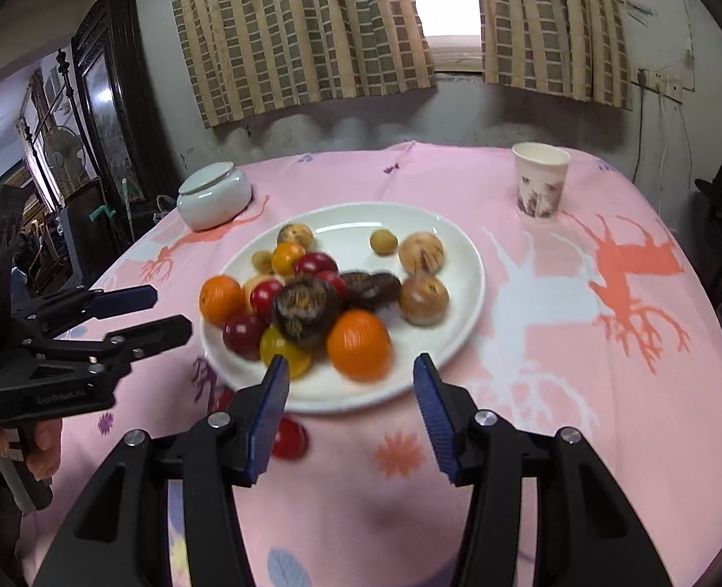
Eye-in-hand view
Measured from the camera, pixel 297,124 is 99.3 cm away.
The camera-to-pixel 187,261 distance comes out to 39.0 cm.
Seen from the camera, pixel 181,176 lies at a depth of 130.8 cm.
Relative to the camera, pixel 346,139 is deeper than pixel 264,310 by 76.1 cm.
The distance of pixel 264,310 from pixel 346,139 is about 95.2 cm.
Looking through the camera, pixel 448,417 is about 8.1 cm away.
